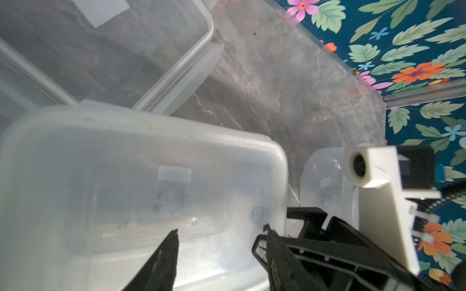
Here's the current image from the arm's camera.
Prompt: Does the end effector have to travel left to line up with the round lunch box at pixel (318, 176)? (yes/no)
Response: no

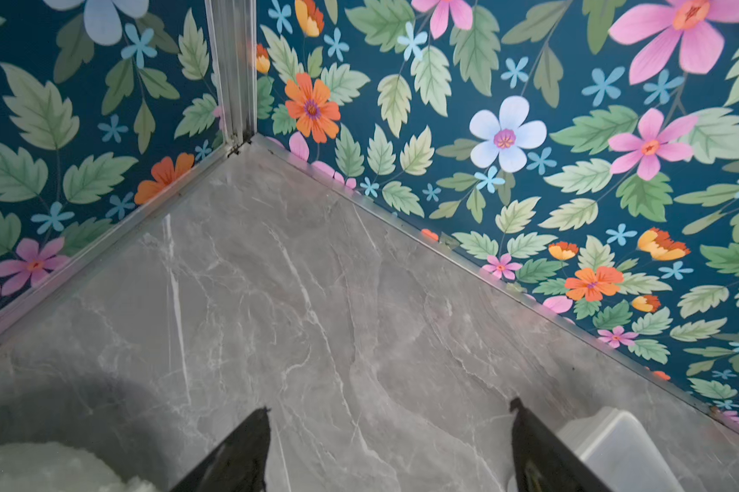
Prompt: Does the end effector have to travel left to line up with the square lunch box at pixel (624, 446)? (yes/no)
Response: no

